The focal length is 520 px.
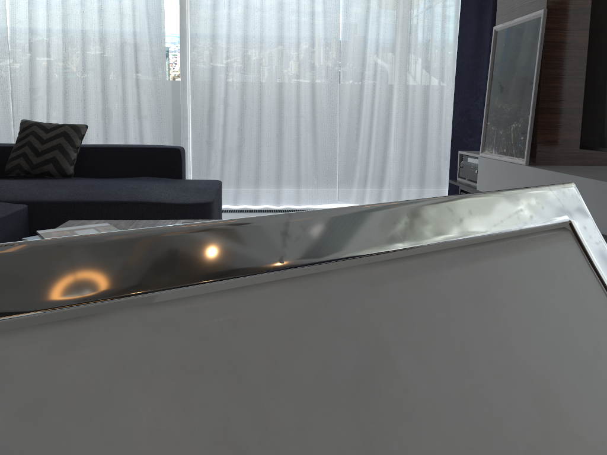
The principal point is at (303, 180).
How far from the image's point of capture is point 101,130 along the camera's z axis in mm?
3915

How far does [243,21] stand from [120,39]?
915 mm

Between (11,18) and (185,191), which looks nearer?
(185,191)

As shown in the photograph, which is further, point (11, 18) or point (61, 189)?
point (11, 18)

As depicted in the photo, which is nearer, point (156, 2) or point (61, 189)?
point (61, 189)

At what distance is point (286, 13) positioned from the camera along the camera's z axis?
153 inches

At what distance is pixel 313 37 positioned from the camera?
12.7 ft

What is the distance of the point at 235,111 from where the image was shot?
396 cm

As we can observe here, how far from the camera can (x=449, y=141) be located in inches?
163

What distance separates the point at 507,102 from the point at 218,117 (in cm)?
213

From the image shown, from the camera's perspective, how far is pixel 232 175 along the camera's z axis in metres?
4.01

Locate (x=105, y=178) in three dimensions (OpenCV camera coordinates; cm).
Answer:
(-120, -1, 317)

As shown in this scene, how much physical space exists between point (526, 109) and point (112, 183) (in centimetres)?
217

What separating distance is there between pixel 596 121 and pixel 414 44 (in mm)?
2006

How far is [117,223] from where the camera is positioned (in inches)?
71.6

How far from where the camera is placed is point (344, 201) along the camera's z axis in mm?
4097

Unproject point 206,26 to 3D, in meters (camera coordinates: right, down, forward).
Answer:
(-0.72, -1.14, 3.87)

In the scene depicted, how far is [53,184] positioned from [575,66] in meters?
2.64

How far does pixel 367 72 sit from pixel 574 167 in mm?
1972

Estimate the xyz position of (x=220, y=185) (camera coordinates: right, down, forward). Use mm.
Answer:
(-503, 26, 3163)

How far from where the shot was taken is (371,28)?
3979 millimetres
